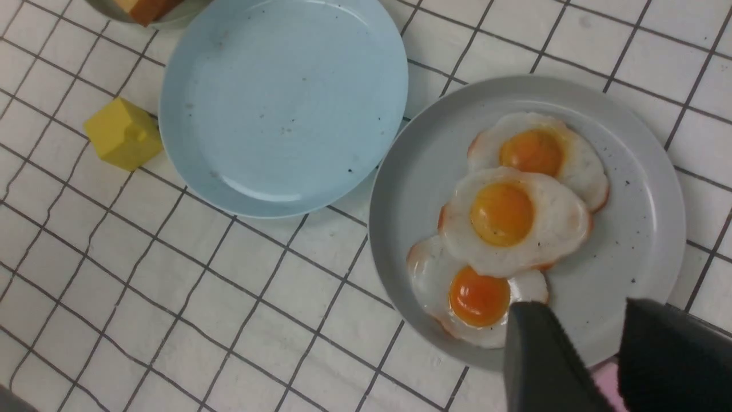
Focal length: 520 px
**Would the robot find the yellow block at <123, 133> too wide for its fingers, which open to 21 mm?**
yes

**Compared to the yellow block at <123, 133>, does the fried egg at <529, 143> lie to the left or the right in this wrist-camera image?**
right

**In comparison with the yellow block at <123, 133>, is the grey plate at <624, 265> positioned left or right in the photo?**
right

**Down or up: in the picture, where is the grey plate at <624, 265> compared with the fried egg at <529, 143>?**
down

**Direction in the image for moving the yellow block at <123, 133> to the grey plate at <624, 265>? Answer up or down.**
down

